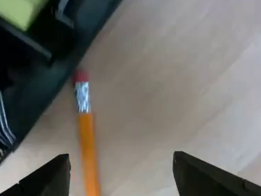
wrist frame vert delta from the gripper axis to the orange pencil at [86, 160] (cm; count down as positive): 0.6
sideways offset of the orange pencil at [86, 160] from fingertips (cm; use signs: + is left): 1.7
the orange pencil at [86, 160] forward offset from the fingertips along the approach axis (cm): 0.9
